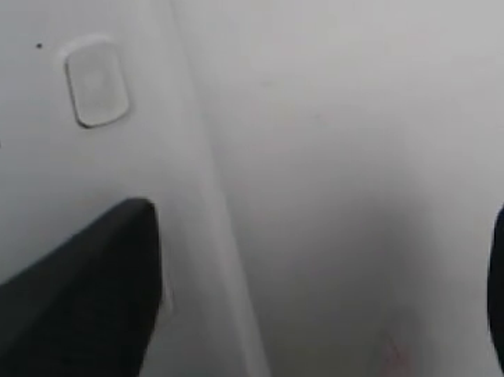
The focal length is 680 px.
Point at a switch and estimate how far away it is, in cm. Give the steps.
Location: (99, 93)
Edge pixels: (88, 46), (106, 124)
Apparent size = √((106 − 88)² + (124 − 46)²) = 80 px
Physical size ≈ 1.8 cm
Distance from the camera = focal length × physical size ÷ apparent size = 680 × 1.8 ÷ 80 = 15.3 cm
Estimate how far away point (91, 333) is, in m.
0.09
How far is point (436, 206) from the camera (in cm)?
15.9
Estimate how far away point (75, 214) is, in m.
0.14
